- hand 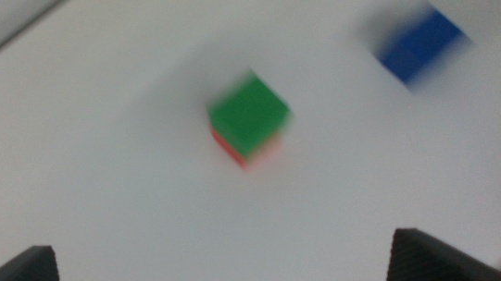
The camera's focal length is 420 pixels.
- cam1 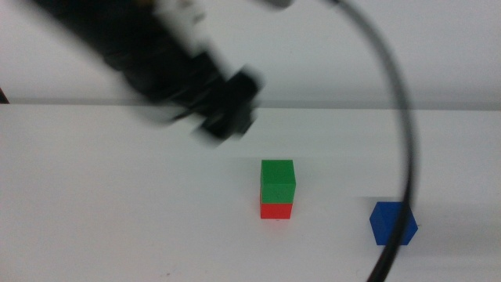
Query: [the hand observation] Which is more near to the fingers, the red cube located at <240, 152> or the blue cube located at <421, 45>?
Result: The red cube — that one's closer.
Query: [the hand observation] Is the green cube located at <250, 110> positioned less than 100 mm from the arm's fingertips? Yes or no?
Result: No
